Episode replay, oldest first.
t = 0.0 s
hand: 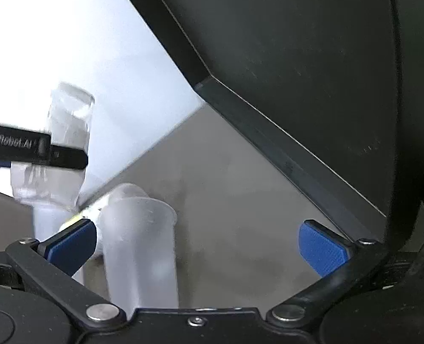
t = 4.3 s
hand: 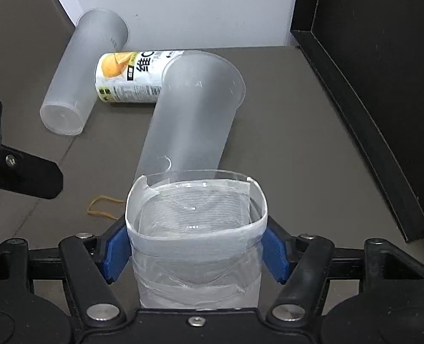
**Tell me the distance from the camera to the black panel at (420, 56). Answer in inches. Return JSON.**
{"estimate_in": 9.0}

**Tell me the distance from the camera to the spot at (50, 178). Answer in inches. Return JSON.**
{"estimate_in": 5.0}

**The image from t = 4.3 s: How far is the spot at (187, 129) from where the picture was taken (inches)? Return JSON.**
{"estimate_in": 9.9}

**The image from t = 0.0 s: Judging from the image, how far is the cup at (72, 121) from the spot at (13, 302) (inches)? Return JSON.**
{"estimate_in": 8.5}

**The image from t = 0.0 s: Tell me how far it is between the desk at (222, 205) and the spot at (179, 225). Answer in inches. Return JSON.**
{"estimate_in": 2.2}

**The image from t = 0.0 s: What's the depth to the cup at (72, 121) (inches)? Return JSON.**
{"estimate_in": 9.7}

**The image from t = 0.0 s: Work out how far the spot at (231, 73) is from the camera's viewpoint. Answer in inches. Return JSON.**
{"estimate_in": 13.9}

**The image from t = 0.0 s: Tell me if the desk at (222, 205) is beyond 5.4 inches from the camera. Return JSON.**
{"estimate": true}

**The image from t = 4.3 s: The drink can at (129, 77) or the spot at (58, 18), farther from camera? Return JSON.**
{"estimate": "spot at (58, 18)"}

